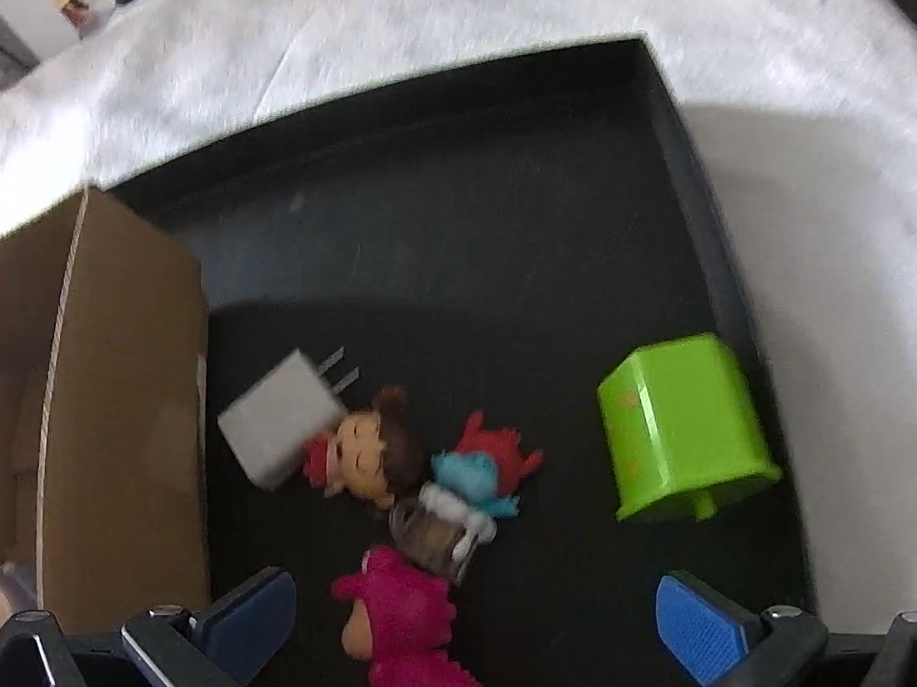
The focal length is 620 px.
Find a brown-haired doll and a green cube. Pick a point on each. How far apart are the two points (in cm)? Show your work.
Brown-haired doll: pixel (371, 458), depth ≈ 22.3 cm
Green cube: pixel (676, 409), depth ≈ 18.8 cm
Offset in the image plane ≈ 10.2 cm
Depth offset = 22.3 - 18.8 = 3.5 cm
Total distance = sqrt(offset in the image plane^2 + depth offset^2) = sqrt(10.2^2 + 3.5^2) = 10.8 cm
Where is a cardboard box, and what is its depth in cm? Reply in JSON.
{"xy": [107, 304], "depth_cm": 21.2}
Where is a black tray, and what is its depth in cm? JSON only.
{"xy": [491, 229], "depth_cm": 27.4}
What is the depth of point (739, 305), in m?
0.213
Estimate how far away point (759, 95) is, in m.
0.273
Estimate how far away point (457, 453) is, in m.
0.226
